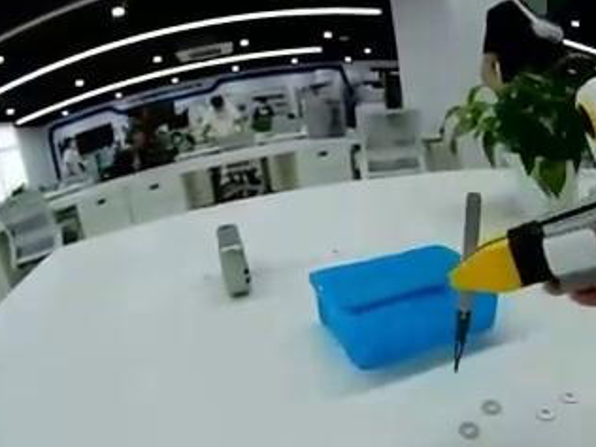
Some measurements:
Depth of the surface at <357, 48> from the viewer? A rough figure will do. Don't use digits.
five hundred fifty-four centimetres

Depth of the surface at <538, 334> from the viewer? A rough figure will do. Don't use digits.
thirty-four centimetres

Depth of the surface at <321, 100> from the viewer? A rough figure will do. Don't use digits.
three hundred forty-six centimetres

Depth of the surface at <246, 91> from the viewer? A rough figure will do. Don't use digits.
five hundred fifty-two centimetres

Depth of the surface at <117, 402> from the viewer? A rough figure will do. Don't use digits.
thirty-two centimetres

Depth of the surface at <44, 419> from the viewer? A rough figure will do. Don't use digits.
thirty centimetres

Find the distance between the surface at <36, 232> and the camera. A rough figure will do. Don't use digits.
two hundred forty-nine centimetres

